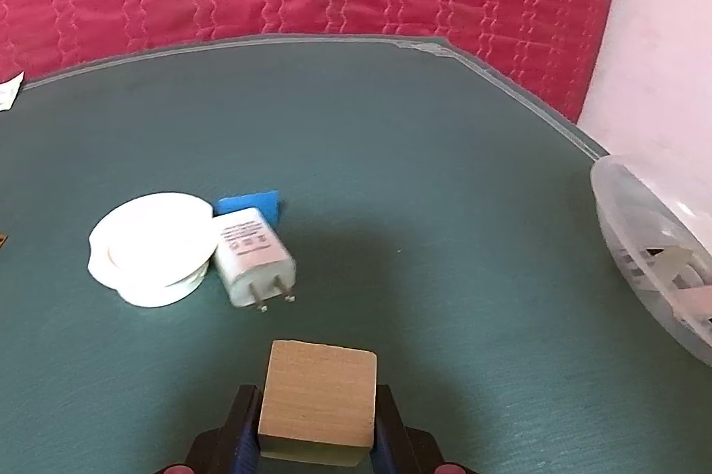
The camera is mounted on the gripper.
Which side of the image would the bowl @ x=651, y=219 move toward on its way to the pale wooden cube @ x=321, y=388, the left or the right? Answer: left
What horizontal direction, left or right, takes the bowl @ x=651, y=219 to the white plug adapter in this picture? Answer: left
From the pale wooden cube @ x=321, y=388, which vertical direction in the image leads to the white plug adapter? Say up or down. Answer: up
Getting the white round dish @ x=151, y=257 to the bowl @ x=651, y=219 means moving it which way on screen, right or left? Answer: right
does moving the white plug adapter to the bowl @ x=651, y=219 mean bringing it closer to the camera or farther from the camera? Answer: farther
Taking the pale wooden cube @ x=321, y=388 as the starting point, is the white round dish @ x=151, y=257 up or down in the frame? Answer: up
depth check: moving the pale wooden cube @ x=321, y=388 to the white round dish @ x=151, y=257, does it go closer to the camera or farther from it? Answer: farther
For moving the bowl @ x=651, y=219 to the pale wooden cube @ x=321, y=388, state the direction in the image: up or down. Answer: down
